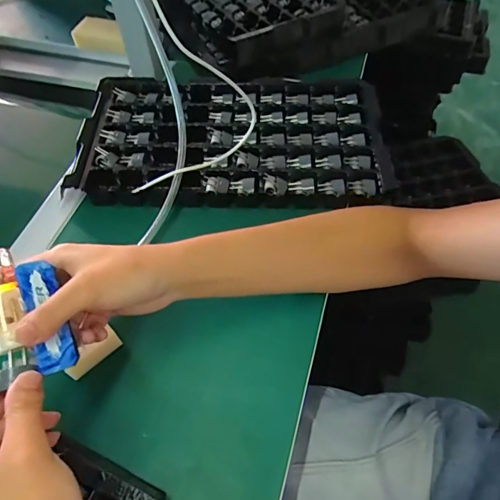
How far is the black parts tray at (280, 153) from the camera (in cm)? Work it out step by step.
Edge pixels: (64, 178), (396, 178)
Real size ≈ 40.9 cm
Apparent size = 396 - 64 = 332 px
Focal length ≈ 420 px
Distance = focal length × real size / apparent size = 420 × 40.9 / 332 = 51.7 cm
